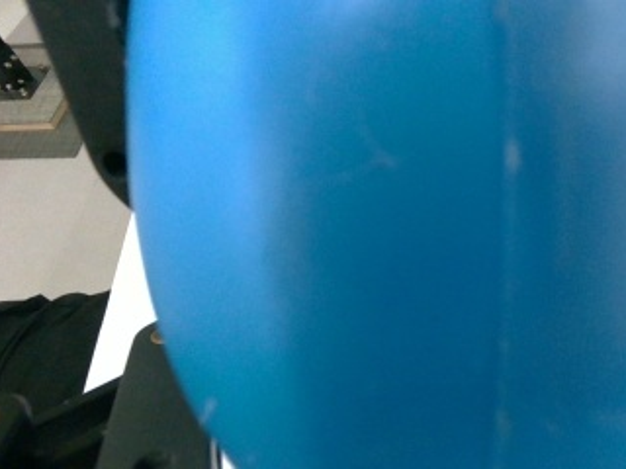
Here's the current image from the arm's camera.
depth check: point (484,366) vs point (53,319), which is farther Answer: point (53,319)
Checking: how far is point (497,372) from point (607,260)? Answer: approximately 1.7 cm
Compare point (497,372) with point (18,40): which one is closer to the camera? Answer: point (497,372)
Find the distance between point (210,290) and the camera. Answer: approximately 5.2 cm
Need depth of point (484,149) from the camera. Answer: approximately 4.1 cm
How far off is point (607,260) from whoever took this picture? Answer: approximately 4.4 cm
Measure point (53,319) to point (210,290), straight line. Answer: approximately 39.8 cm
